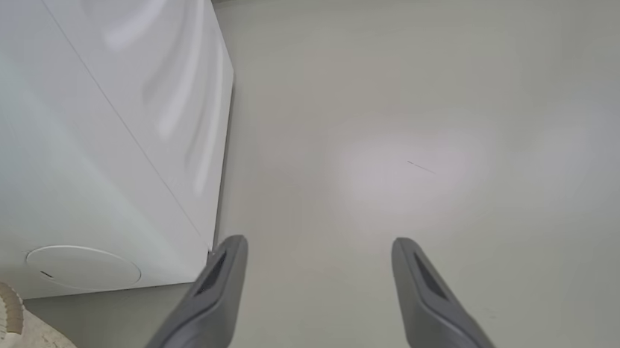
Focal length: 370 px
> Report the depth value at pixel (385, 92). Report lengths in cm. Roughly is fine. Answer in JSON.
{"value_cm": 60}
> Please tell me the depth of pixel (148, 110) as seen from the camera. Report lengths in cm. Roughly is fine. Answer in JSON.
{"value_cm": 32}
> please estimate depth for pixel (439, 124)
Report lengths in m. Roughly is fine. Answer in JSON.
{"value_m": 0.53}
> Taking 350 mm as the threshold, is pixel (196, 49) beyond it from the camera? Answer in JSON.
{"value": true}
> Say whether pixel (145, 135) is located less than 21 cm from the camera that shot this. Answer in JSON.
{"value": false}
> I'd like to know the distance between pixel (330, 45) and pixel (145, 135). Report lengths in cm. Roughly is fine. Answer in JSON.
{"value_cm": 48}
